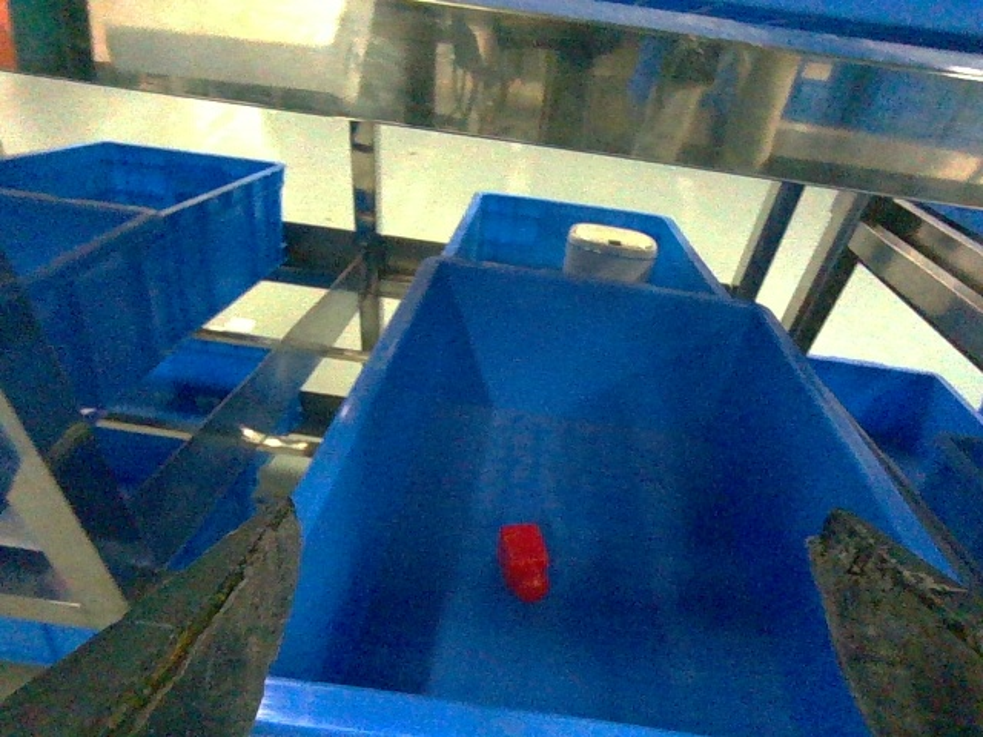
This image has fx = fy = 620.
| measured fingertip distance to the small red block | 395 millimeters |
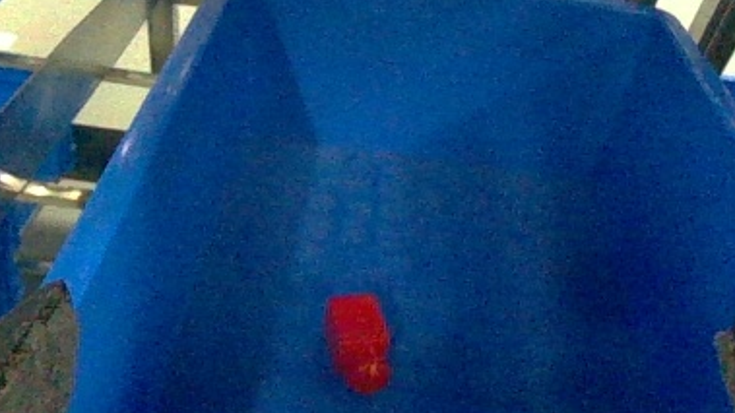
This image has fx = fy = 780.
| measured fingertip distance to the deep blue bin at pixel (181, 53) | 388 millimeters |
